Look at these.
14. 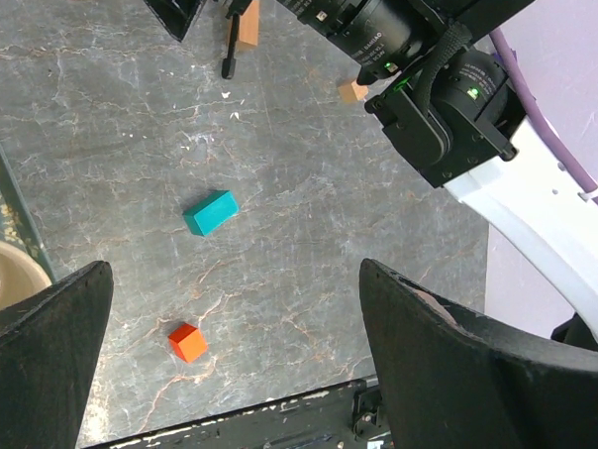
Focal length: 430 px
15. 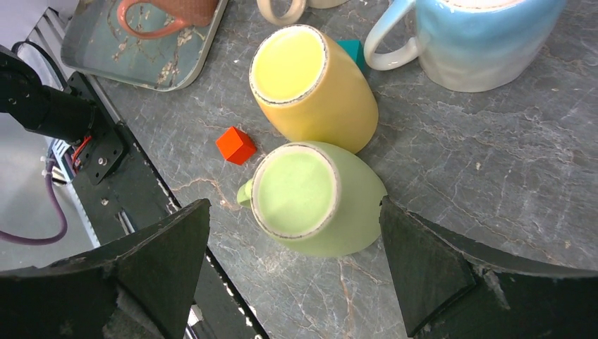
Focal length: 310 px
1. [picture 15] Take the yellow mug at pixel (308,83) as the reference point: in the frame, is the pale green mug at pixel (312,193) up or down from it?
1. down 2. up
1
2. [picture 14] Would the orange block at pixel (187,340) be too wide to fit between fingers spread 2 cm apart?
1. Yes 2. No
1
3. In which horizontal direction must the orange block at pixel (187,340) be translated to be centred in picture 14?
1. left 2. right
2
